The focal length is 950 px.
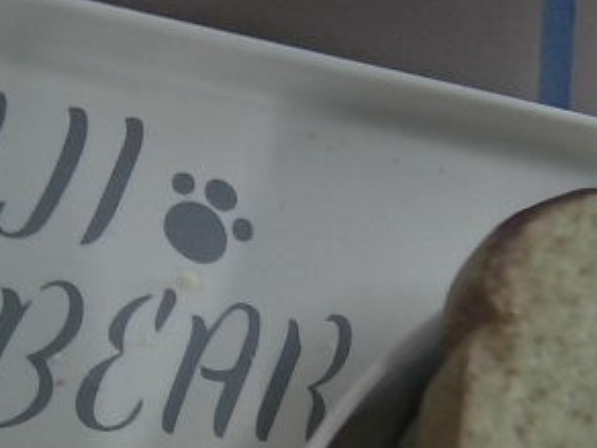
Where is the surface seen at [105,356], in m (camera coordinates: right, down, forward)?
(-0.040, 0.027, 0.193)

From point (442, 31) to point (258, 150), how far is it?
61 millimetres

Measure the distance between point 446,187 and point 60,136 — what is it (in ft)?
0.310

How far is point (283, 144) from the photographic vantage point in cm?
22.1

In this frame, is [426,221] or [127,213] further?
[426,221]

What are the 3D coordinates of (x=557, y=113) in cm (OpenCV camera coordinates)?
(6.3, -2.7, 24.6)

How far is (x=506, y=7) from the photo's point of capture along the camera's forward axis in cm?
25.7

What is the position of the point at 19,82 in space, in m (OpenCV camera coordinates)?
(-0.058, -0.029, 0.197)

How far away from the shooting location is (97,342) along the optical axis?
193 millimetres

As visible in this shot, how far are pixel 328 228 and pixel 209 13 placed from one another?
0.182 ft

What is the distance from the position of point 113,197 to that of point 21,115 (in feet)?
0.083

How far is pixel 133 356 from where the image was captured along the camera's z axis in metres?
0.195

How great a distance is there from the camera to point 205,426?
0.199m

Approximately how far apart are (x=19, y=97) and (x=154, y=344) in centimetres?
5.9

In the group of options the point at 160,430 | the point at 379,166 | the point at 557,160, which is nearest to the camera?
the point at 160,430

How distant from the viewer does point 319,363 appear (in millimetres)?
214

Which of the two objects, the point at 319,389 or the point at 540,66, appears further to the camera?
the point at 540,66

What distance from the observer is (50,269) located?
19.2cm

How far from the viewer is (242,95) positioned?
0.218 meters

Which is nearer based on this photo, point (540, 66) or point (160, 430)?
point (160, 430)

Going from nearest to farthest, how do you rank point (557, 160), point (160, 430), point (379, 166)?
point (160, 430) < point (379, 166) < point (557, 160)

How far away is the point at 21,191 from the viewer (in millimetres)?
192

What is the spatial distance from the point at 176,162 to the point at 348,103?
45 millimetres
